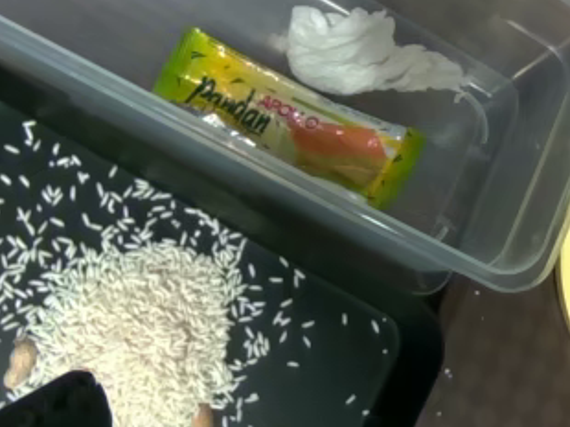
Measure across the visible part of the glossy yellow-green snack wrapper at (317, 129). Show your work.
Real span ≈ 13.3 cm
Edges: (173, 57), (406, 174)
Apparent span = sqrt((406 - 173)^2 + (174 - 57)^2) = 261 px
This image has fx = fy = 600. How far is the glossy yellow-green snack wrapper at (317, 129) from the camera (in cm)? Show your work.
Distance from the camera = focal length * real span / apparent span = 600 * 13.3 / 261 = 30.6 cm
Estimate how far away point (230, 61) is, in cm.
30.0
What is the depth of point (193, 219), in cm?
30.2
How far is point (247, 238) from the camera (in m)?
0.307
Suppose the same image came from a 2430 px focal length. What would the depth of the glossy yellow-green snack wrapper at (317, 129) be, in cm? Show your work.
Distance from the camera = focal length * real span / apparent span = 2430 * 13.3 / 261 = 123.8 cm
